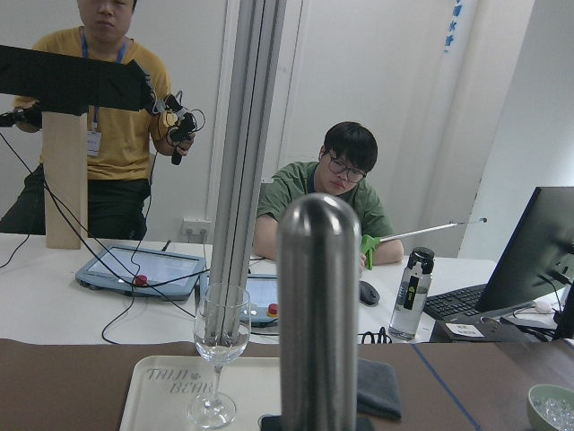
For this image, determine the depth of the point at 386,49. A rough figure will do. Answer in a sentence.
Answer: The estimated depth of the point at 386,49 from the camera is 255 centimeters.
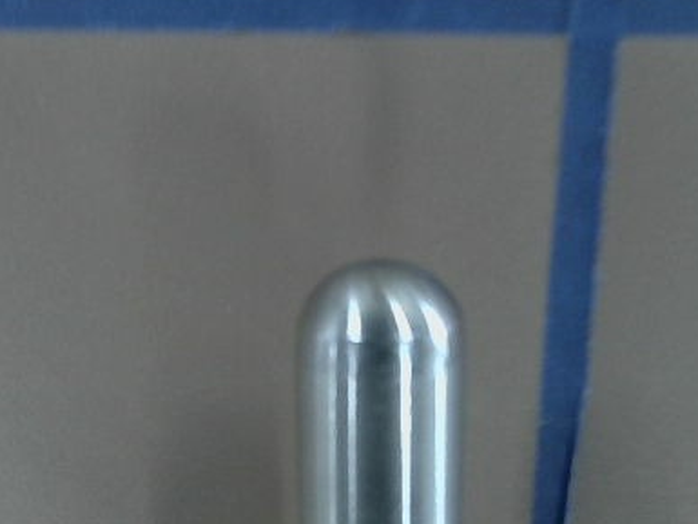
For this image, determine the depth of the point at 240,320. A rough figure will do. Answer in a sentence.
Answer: The estimated depth of the point at 240,320 from the camera is 18 centimeters.
